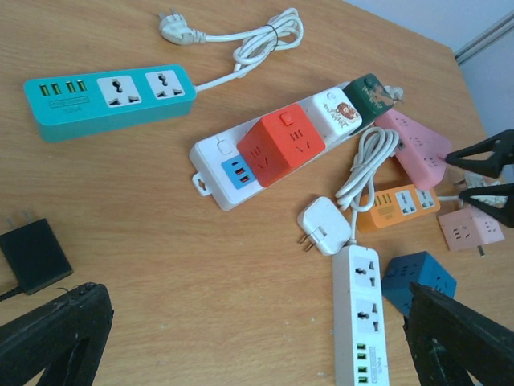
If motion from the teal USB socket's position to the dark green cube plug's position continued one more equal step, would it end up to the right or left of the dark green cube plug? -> Right.
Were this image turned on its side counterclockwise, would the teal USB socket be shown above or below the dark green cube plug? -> Below.
